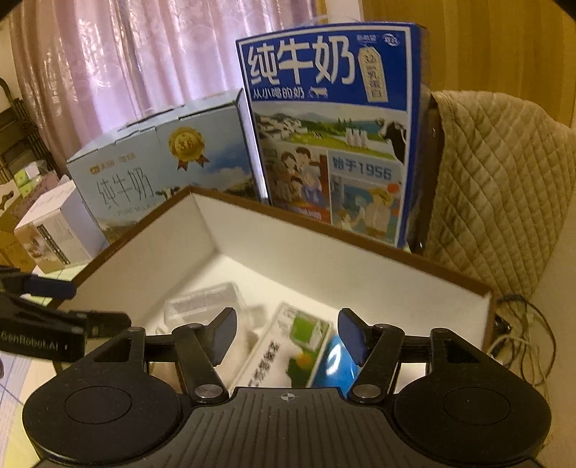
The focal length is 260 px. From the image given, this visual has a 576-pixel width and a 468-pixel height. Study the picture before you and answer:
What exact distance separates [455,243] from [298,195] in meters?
0.293

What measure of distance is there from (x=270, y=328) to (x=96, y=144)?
0.356 metres

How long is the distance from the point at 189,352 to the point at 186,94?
4.387 ft

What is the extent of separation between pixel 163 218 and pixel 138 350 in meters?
0.262

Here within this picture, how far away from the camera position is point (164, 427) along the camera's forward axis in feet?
0.137

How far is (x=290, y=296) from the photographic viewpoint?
0.317 meters

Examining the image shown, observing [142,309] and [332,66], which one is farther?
[142,309]

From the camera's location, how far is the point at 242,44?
26.6 cm

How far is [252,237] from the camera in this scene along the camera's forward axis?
298mm

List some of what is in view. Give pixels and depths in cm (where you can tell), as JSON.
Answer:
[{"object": "blue tube", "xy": [335, 364], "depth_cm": 22.2}, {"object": "tall blue milk case", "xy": [335, 126], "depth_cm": 28.2}, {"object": "light-blue milk carton case", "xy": [155, 169], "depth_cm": 31.4}, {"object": "brown-rimmed white box", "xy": [360, 259], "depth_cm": 21.7}, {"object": "green-and-white carton", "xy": [288, 346], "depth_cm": 22.0}, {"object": "clear plastic case", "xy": [202, 306]}]

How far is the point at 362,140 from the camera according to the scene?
27.4 centimetres

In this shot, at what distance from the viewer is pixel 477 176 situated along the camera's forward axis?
0.351 m

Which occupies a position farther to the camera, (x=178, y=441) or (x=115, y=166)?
(x=115, y=166)

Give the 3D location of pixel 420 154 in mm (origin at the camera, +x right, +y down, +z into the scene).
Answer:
(154, -110, 275)

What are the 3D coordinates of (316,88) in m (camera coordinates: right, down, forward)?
(0.031, -0.178, 0.261)

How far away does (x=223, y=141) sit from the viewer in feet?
0.990

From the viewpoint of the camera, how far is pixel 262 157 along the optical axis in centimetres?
38.0

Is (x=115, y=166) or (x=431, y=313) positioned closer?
(x=431, y=313)
